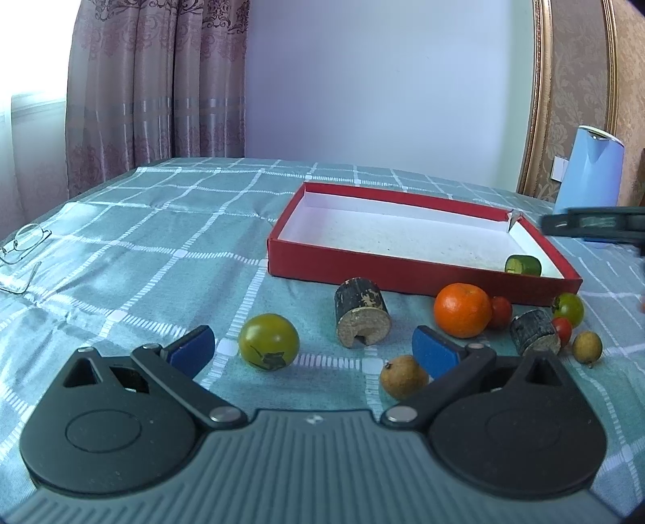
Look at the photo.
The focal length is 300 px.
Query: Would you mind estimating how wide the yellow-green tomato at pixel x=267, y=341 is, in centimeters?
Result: About 3.3 cm, judging by the image.
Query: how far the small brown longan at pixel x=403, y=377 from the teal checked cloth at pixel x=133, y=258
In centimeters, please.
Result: Straight line: 25.6 cm.
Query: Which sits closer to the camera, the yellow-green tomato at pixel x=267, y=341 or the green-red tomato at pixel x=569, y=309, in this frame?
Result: The yellow-green tomato, it seems.
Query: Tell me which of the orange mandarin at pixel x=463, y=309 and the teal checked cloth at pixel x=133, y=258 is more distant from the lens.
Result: It's the teal checked cloth.
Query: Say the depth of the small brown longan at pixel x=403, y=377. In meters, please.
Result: It's roughly 0.140 m from the lens.
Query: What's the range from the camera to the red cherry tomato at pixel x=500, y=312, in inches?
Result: Roughly 7.5 in from the viewpoint.
